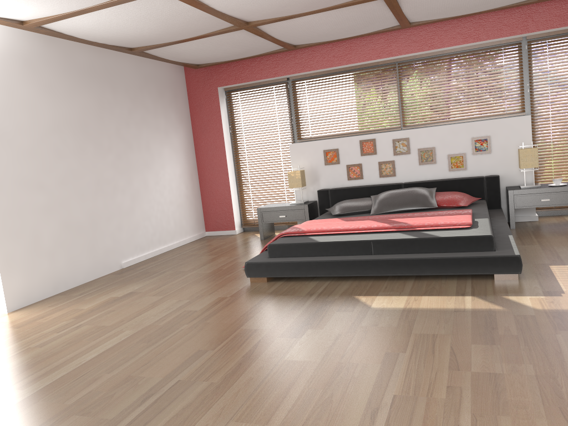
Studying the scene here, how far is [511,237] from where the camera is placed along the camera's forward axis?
4.07m

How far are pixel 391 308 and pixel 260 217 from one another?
334 centimetres

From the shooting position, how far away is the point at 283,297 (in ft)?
12.4

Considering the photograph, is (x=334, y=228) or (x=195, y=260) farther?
(x=195, y=260)

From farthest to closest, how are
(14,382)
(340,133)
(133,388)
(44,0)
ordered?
(340,133) > (44,0) > (14,382) > (133,388)

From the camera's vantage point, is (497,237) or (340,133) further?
(340,133)

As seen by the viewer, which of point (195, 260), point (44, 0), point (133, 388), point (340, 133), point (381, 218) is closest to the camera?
point (133, 388)

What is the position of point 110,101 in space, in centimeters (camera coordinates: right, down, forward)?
(-196, -126, 556)

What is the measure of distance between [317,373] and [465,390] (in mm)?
686

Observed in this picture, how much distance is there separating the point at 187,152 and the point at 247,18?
2.75 meters

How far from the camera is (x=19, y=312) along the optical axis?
13.8 feet

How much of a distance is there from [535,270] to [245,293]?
2241 millimetres

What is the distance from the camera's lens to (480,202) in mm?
5453

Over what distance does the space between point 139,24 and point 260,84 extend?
108 inches

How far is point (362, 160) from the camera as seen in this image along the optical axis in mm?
6238

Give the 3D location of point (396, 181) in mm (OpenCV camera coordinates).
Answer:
(1400, -391, 6131)

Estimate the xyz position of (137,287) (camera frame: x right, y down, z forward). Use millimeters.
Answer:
(-1371, 697, 4597)

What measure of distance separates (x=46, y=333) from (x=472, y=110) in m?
5.13

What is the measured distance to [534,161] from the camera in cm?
529

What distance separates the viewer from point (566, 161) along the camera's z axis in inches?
224

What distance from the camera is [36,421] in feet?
7.40

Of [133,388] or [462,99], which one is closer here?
[133,388]

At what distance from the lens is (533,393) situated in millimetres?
2018
